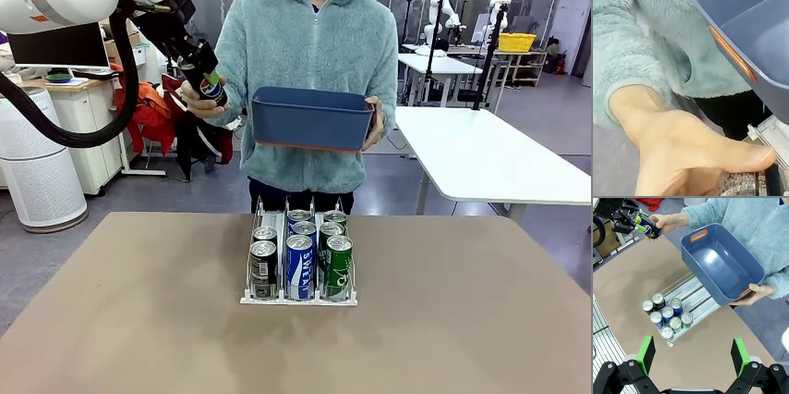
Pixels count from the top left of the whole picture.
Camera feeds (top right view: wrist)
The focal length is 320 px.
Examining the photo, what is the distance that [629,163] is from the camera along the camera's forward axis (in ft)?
5.661

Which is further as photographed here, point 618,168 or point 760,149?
point 618,168

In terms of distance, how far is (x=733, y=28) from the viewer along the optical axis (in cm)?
42.0

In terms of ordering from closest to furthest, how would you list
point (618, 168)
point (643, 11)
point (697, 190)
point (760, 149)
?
point (760, 149) < point (697, 190) < point (643, 11) < point (618, 168)

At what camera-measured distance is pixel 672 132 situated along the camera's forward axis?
21.7 centimetres

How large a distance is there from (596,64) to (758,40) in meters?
0.204

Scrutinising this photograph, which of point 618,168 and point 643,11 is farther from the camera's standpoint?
point 618,168

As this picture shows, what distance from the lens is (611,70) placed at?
32.1cm

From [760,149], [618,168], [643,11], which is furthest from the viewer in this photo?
[618,168]

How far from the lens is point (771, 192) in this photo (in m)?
0.137

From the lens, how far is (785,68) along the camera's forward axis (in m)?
0.377

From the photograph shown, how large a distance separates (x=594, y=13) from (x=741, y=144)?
288 mm

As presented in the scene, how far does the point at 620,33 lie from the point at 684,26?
0.486 ft

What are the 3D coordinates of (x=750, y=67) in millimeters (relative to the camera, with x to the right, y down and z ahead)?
(53, -28, 287)

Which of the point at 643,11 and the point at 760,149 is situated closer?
the point at 760,149

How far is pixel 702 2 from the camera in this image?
1.237 ft

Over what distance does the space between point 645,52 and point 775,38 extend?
16.8cm

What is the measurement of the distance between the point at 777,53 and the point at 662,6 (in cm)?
18.3

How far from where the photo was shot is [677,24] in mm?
488

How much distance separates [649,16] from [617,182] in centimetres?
139.4

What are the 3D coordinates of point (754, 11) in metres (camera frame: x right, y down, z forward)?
(0.084, -0.121, 0.424)

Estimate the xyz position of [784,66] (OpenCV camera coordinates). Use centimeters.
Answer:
(11.3, -3.9, 37.9)

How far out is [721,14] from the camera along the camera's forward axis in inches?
16.21
